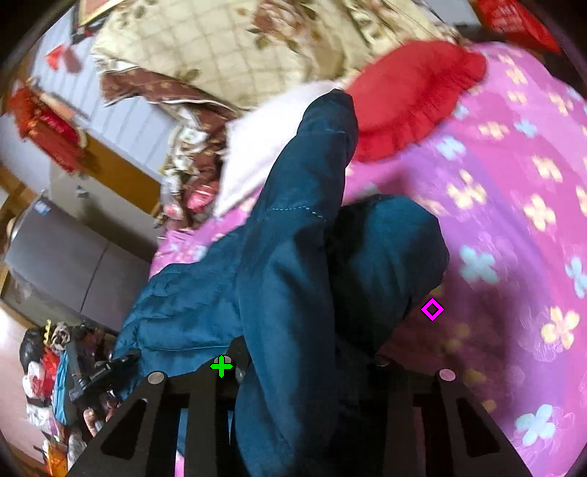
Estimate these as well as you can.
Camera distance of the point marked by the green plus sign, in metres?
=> 0.077 m
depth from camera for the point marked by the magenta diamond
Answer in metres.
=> 0.166 m
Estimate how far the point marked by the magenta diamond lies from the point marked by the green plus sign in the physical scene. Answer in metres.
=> 0.172 m
